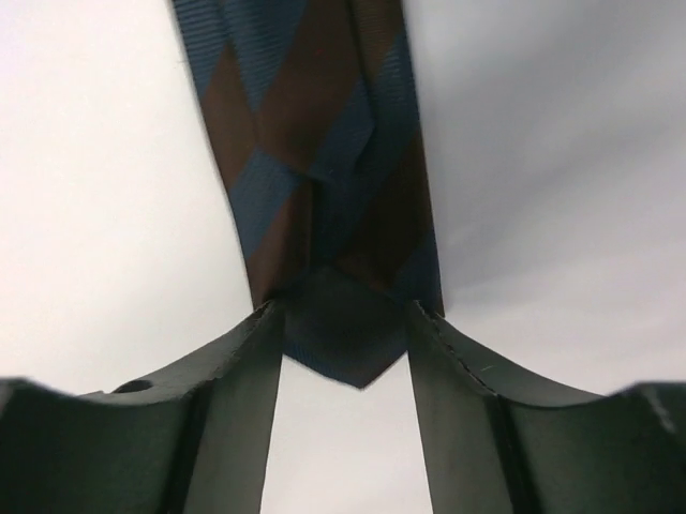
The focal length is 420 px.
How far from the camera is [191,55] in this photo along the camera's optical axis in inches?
4.83

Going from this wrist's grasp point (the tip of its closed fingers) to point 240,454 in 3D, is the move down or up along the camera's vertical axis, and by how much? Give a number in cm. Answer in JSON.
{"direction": "down", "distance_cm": 2.5}

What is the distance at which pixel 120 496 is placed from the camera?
51mm

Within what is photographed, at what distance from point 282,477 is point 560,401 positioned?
19.5cm

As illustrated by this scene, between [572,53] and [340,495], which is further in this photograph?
[340,495]

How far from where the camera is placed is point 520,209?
0.449 feet

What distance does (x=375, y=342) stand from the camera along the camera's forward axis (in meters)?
0.17

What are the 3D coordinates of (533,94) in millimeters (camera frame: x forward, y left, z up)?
(120, -54, 48)

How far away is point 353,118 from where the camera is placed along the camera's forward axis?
12.6cm

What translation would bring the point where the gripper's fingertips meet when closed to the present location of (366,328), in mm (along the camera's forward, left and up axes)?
(15, -8, -10)

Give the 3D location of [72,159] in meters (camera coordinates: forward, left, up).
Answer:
(0.147, 0.097, 0.036)

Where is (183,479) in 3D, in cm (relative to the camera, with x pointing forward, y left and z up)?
(6.5, 2.6, -3.4)

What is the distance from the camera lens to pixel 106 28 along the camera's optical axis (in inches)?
4.92

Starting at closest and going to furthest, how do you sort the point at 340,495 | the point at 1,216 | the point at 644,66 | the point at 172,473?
the point at 172,473 < the point at 644,66 < the point at 1,216 < the point at 340,495

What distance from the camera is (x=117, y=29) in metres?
0.12

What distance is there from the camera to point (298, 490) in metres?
0.22

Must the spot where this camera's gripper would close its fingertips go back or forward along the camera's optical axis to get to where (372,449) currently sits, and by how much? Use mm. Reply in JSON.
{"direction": "forward", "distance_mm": 51}

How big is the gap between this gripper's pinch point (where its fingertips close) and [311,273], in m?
0.02

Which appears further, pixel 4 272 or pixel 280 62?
pixel 4 272

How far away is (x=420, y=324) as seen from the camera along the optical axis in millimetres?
121

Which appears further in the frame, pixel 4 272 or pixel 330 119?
pixel 4 272

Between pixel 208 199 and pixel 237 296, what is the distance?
0.04 meters

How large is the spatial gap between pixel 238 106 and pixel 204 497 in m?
0.10

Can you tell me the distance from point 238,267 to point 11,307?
11.2 centimetres

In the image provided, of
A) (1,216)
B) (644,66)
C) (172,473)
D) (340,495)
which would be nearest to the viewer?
(172,473)

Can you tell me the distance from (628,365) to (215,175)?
0.17 m

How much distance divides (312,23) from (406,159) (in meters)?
0.05
